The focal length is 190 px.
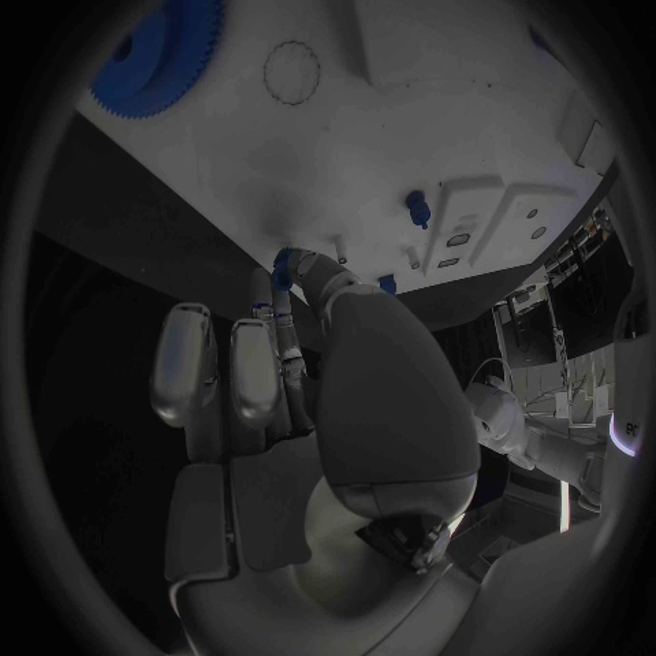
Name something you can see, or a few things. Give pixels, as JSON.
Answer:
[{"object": "small blue peg", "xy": [283, 264]}]

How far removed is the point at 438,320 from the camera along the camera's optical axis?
461 millimetres

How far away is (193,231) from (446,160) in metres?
0.183

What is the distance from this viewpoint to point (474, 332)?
1153 millimetres

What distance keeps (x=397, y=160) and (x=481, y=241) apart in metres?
0.142

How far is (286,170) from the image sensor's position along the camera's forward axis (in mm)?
88

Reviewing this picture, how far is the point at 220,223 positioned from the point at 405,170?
128mm

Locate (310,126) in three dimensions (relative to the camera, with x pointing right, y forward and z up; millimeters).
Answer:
(-6, 68, 78)

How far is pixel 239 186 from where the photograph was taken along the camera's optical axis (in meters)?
0.091

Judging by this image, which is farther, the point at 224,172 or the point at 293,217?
the point at 293,217

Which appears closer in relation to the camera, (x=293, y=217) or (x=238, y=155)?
(x=238, y=155)

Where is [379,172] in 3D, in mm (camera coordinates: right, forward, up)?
(34, 93, 75)

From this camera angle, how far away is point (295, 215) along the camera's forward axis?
0.392 ft

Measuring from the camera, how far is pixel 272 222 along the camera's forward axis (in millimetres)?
122

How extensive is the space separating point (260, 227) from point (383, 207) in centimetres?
9.2

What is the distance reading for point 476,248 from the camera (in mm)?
159

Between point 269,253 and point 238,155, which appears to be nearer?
point 238,155

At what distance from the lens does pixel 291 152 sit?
0.079 metres
